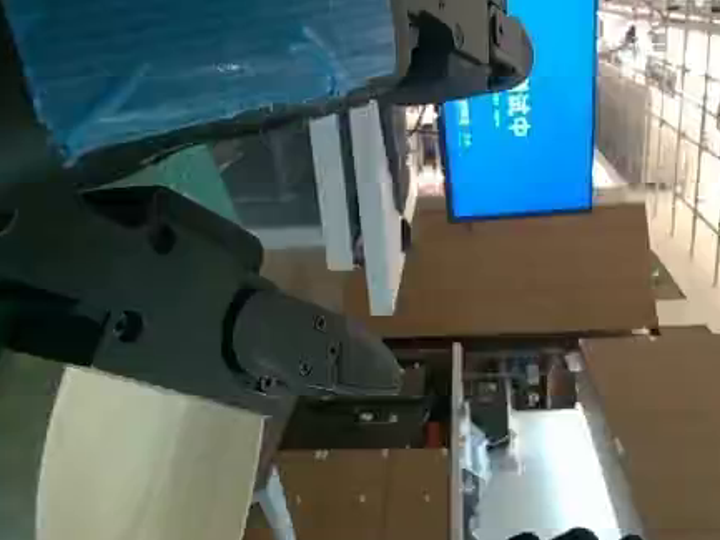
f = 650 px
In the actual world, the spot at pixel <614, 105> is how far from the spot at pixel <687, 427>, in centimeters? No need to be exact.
Around 331 centimeters, point to point.
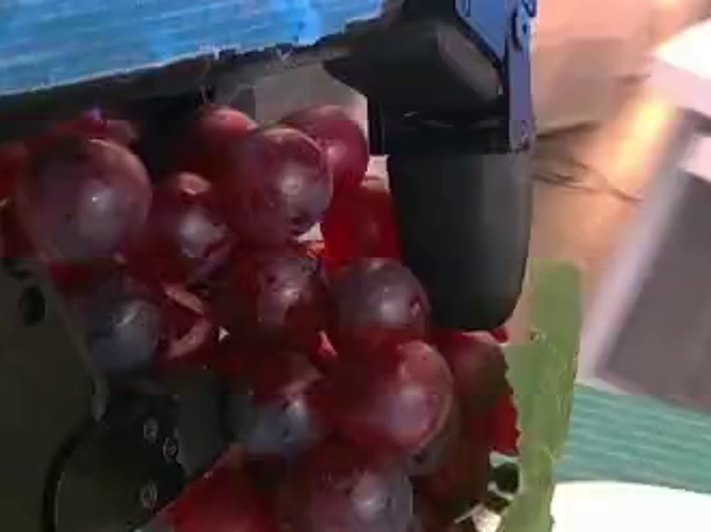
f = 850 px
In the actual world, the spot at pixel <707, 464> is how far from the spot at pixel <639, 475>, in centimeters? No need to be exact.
Around 5 centimeters, point to point.
